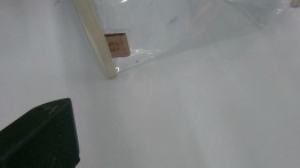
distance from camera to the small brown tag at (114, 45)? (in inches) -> About 8.5 in.
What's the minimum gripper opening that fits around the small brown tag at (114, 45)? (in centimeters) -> About 1.6 cm.
